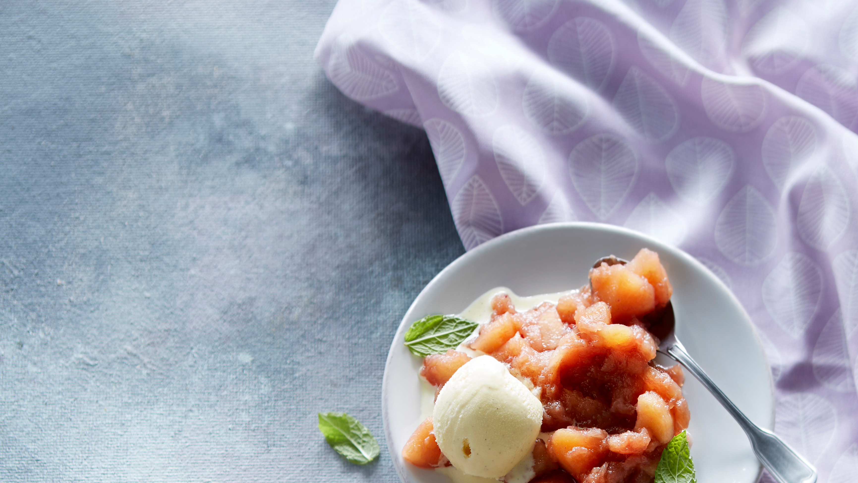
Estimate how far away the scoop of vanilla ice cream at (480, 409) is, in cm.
125.3
